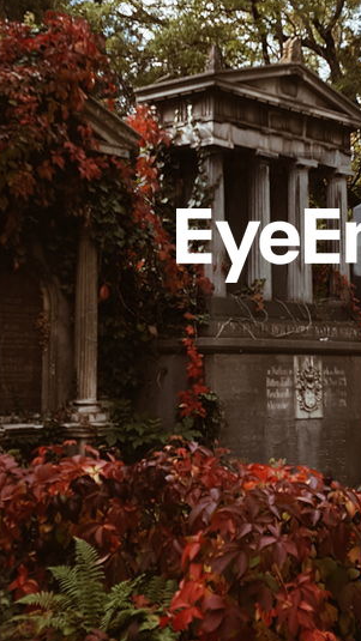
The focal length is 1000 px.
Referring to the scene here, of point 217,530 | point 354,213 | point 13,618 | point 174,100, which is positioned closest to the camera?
point 217,530

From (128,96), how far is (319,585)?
10315mm

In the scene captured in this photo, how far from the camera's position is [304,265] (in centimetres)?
1396

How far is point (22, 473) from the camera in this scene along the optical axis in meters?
5.13

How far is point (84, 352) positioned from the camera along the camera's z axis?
972 centimetres

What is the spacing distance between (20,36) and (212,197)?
407 centimetres

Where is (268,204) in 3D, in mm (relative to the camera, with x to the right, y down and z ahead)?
(1194, -1591, 13575)

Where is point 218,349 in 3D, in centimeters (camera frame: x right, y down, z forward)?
(43, 31, 1124)

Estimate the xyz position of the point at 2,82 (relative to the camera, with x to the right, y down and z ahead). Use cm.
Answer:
(-153, -206, 863)

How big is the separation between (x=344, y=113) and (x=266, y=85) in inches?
66.0

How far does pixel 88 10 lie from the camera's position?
70.4 ft

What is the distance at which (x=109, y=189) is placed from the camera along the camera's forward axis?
32.3ft

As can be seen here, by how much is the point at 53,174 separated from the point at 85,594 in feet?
16.3

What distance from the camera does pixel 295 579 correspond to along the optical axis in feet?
12.6

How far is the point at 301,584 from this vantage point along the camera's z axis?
3611 millimetres

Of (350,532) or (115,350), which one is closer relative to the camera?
(350,532)

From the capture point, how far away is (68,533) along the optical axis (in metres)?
5.11

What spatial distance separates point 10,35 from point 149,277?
308 cm

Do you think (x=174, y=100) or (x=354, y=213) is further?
(x=354, y=213)

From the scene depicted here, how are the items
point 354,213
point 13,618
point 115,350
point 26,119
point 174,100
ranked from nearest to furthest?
1. point 13,618
2. point 26,119
3. point 115,350
4. point 174,100
5. point 354,213

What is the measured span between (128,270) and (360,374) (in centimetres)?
393

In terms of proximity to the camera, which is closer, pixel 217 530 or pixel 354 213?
pixel 217 530

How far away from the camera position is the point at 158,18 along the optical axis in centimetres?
2265
